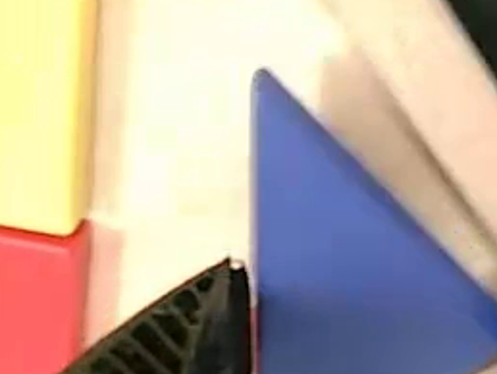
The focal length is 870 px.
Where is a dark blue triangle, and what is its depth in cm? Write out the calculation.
Location: (372, 320)
Endpoints: (256, 281), (470, 279)
Span in the image = sqrt((470 - 256)**2 + (281 - 279)**2) = 214 px
Real span ~ 3.0 cm
Distance from the camera = focal length * real span / span in the image = 870 * 3.0 / 214 = 12.2 cm
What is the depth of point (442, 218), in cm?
12.9
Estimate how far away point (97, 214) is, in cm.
13.3
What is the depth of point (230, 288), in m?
0.117
